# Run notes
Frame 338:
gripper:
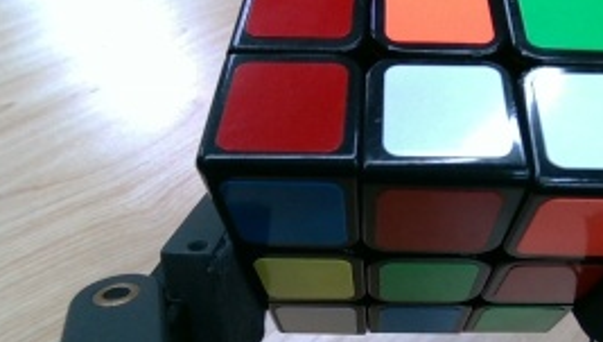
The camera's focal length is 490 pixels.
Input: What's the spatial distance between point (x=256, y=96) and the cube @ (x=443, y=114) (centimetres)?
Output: About 2.5 cm
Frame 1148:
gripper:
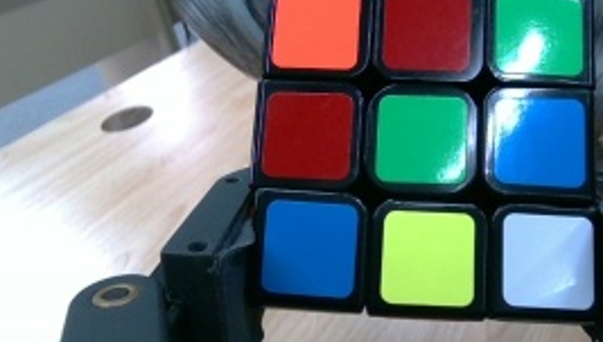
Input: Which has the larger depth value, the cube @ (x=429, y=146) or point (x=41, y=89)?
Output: Point (x=41, y=89)
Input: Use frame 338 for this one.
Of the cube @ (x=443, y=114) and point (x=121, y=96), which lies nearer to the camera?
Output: The cube @ (x=443, y=114)
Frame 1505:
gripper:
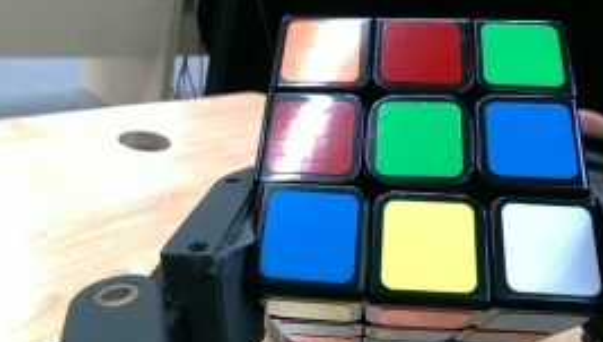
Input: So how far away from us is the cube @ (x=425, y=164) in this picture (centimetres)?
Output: About 9.0 cm
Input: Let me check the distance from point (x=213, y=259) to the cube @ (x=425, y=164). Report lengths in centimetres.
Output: About 4.2 cm
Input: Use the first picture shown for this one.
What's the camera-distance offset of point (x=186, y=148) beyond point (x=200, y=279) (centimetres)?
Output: About 16.5 cm
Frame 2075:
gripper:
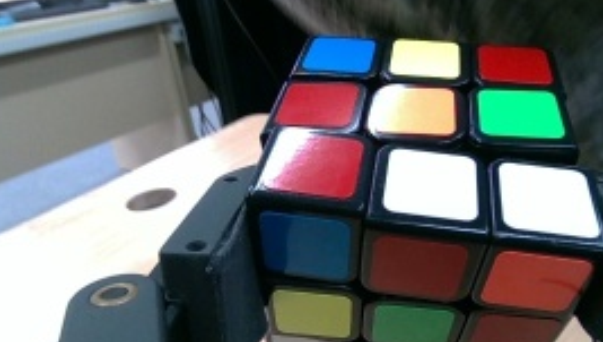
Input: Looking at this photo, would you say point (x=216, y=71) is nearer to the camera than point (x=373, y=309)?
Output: No
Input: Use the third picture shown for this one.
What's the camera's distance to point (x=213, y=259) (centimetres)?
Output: About 7.4 cm
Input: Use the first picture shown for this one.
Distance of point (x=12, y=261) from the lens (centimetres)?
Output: About 20.6 cm
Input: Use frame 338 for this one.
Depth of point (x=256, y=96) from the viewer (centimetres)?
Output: About 6.7 cm
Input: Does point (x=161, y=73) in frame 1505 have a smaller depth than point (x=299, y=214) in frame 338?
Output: No
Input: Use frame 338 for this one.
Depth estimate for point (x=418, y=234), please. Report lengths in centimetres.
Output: About 7.0 cm
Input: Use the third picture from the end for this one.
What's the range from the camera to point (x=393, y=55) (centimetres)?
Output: About 8.9 cm
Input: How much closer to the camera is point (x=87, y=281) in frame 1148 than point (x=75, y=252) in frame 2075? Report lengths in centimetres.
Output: 13.0 cm
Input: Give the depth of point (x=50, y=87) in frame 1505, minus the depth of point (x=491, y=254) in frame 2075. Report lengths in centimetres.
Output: 197.7 cm
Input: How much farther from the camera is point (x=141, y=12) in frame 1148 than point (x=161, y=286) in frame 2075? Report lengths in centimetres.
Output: 177.3 cm
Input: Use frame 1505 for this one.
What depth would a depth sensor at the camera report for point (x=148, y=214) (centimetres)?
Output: About 39.7 cm
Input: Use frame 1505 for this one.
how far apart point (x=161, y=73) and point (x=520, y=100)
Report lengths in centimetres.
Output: About 197.3 cm
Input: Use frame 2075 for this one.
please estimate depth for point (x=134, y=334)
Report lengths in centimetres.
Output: About 6.5 cm
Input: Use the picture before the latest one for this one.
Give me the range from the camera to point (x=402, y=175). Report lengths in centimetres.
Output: About 8.9 cm
